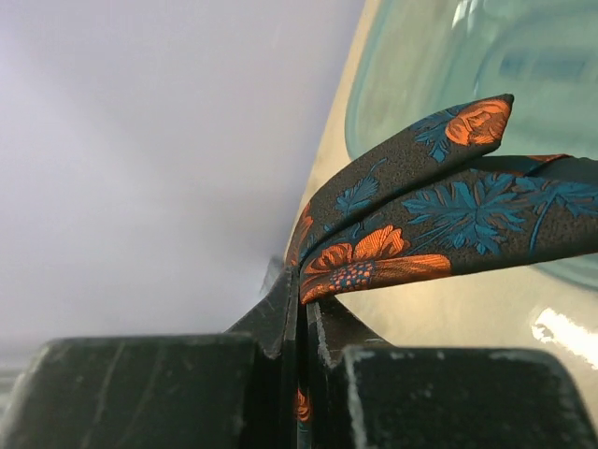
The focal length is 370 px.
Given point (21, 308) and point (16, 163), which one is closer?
point (16, 163)

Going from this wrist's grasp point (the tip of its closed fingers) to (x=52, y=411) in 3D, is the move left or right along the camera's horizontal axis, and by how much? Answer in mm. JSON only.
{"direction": "left", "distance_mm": 19}

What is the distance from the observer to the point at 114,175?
60.2 cm

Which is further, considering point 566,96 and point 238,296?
point 238,296

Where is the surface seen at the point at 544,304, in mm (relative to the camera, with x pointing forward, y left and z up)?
(260, -170, -53)

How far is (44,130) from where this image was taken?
21.44 inches

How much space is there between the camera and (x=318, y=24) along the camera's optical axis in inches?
24.28

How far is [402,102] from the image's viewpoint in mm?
461

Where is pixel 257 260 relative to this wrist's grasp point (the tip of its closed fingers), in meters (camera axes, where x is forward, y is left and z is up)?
(0.591, 0.097, -0.043)

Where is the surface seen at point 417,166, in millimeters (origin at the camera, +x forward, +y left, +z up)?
(114, -34, 20)

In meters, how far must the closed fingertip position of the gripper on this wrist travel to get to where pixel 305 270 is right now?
0.034

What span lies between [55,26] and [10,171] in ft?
0.727

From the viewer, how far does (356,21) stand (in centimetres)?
63.0

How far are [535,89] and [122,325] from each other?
739mm

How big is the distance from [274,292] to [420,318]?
0.290m

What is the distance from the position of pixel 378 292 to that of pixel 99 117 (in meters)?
0.495

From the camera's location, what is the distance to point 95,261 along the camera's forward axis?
0.642 m

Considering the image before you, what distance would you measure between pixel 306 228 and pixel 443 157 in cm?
4.9

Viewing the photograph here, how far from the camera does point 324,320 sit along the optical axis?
0.292 ft

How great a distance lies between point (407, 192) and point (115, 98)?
59.0 centimetres

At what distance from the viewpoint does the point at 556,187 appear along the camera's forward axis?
0.089 meters

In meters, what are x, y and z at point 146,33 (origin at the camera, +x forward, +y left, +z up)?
(0.548, 0.242, 0.297)

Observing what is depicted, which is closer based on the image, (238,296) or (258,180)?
(258,180)

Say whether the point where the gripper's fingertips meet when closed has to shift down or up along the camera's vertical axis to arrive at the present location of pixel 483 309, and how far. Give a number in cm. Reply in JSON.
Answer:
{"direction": "down", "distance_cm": 4.8}

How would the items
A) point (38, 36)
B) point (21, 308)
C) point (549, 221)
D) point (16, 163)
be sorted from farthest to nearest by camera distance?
point (21, 308), point (16, 163), point (38, 36), point (549, 221)

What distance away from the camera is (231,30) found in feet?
1.909

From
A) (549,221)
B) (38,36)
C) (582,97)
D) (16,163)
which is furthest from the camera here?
(16,163)
